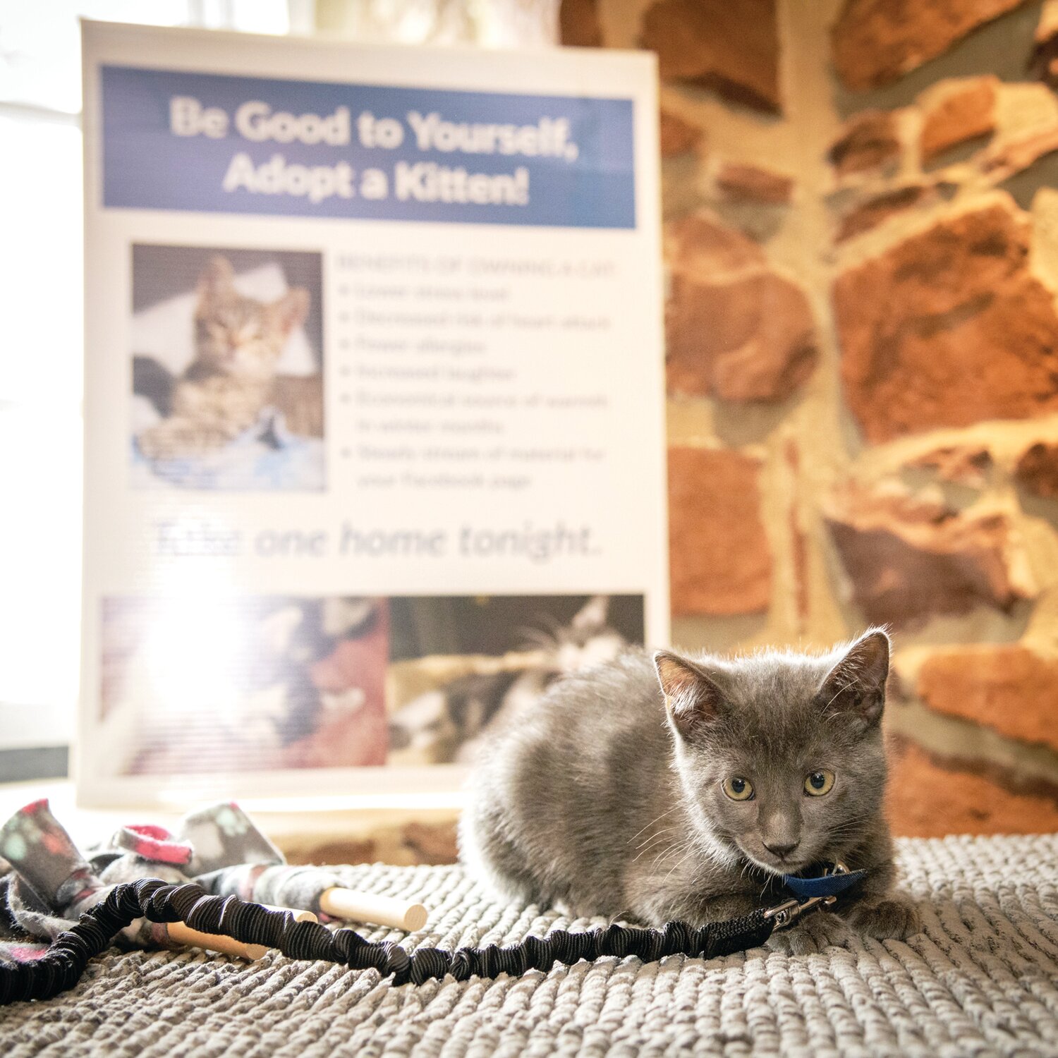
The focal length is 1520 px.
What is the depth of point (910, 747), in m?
1.242
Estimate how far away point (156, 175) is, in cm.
122.0
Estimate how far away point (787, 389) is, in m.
1.296
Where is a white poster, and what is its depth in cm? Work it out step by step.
Pixel: (357, 404)
Edges: (293, 791), (415, 50)
Apparent size = √((415 − 293)² + (791 − 50)²) = 751 px
Actual size ≈ 61.0 cm
Distance from the camera = focal length × actual size / apparent size = 1520 × 61.0 / 751 = 123.5 cm
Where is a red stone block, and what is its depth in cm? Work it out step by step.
Pixel: (717, 534)
Edges: (707, 450), (726, 613)
Apparent size = √((726 − 707)² + (613 − 450)²) = 164 px
Actual size ≈ 13.8 cm
Distance from the camera = focal length × actual size / apparent size = 1520 × 13.8 / 164 = 127.9 cm
